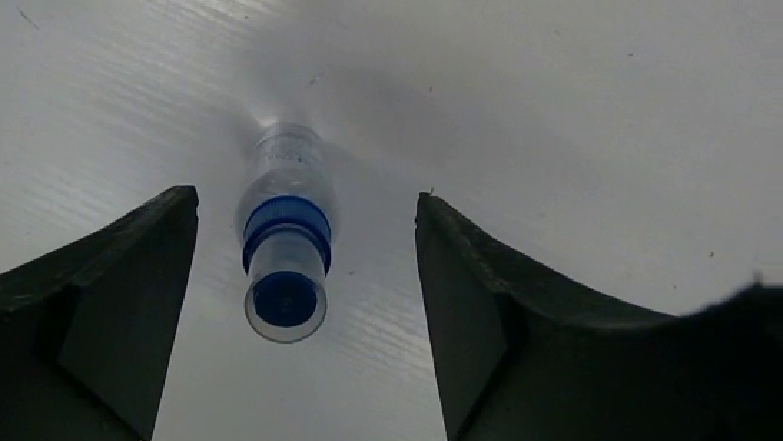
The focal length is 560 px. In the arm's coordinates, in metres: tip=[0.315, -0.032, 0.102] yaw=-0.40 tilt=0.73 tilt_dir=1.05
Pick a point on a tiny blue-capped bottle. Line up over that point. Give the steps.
Tiny blue-capped bottle: pixel (288, 206)
Spot straight below the gripper: (302, 204)
Error right in the picture ≈ -0.004 m
Error up in the picture ≈ 0.002 m
Picture right, in the arm's axes = (cos(yaw), sin(yaw)) = (cos(-0.40), sin(-0.40)) = (0.921, -0.389)
Picture up, in the arm's axes = (-sin(yaw), cos(yaw)) = (0.389, 0.921)
Move = error right × picture right + error up × picture up = -0.004 × (0.921, -0.389) + 0.002 × (0.389, 0.921) = (-0.003, 0.003) m
New position = tip + move = (0.315, -0.032) + (-0.003, 0.003) = (0.312, -0.029) m
Length of the move = √((-0.003)² + 0.003²) = 0.004 m
Lined up before moving (within 0.02 m)? 0.004 < 0.02, so yes
